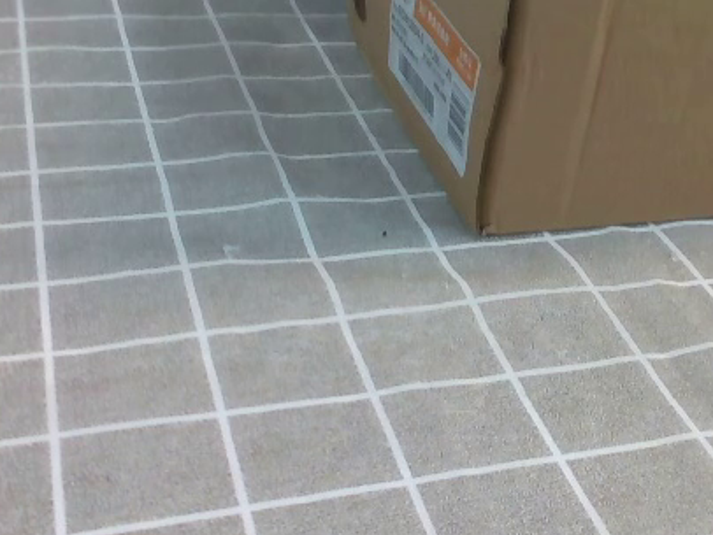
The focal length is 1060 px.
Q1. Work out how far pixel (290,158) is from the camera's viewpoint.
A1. 461 mm

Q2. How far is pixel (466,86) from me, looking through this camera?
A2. 407 mm

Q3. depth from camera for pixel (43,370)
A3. 339 mm

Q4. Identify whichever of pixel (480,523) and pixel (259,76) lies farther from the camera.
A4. Pixel (259,76)

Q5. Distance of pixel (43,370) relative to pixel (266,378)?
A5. 69 mm

